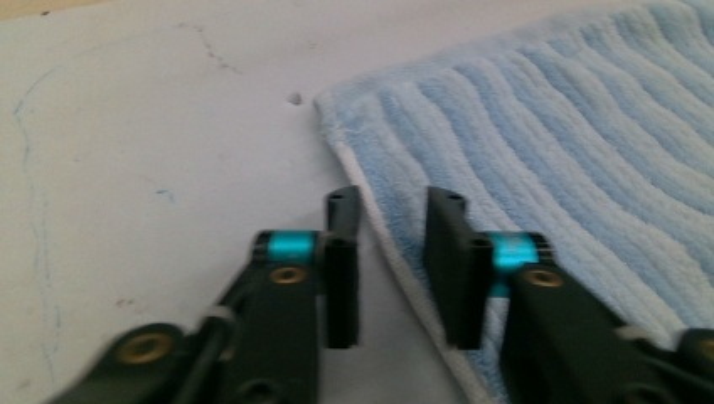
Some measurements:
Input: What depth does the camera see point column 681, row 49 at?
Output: around 17.2 centimeters
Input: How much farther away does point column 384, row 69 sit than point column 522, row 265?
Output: around 8.1 centimeters
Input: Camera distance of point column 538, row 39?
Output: around 16.9 centimeters
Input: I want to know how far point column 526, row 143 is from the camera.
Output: around 12.8 centimeters
